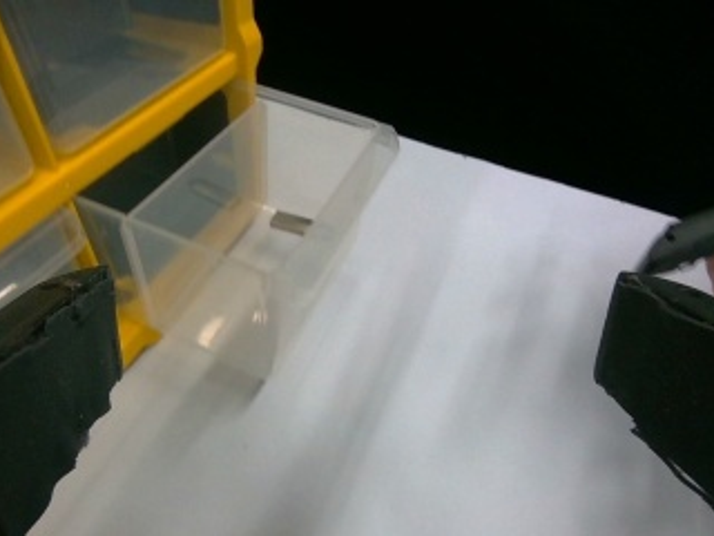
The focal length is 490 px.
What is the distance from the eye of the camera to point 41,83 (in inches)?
6.10

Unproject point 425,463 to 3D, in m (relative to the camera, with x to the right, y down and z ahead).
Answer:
(0.032, 0.094, 0.237)

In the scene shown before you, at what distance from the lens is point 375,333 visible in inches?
11.21

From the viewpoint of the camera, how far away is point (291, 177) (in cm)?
29.5

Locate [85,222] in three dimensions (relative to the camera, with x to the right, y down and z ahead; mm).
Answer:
(-111, -19, 188)

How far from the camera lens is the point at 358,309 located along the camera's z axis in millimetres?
296

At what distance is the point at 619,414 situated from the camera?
0.269 meters

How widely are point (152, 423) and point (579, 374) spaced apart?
0.759 feet

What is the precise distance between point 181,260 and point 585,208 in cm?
32.0

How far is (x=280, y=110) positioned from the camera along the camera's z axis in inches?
10.31

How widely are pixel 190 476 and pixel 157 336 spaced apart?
0.258 feet

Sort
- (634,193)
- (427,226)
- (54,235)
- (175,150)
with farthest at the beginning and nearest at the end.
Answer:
1. (634,193)
2. (427,226)
3. (175,150)
4. (54,235)

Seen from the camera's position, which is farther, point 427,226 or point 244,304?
point 427,226

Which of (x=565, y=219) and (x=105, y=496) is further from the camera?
(x=565, y=219)

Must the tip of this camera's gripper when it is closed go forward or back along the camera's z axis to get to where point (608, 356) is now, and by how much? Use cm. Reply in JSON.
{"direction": "back", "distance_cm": 2.2}

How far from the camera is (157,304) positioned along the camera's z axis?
0.716ft

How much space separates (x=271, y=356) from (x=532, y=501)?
5.46 inches

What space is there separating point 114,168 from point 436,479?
0.670 ft

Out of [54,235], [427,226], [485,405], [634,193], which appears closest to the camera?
[54,235]

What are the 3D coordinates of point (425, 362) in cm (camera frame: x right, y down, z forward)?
(3.7, 5.3, 27.5)

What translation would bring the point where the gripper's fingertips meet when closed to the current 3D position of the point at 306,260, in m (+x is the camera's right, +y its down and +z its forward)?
(-0.019, -0.011, 0.072)

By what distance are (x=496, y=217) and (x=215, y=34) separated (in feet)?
0.763

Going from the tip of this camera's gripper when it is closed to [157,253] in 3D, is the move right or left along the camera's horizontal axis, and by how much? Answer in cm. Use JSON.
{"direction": "left", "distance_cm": 7.9}

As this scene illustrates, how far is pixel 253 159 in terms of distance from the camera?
27.4 centimetres

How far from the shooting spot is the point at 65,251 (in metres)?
0.177

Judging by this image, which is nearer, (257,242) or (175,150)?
(175,150)

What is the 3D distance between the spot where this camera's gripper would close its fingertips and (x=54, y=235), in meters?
0.130
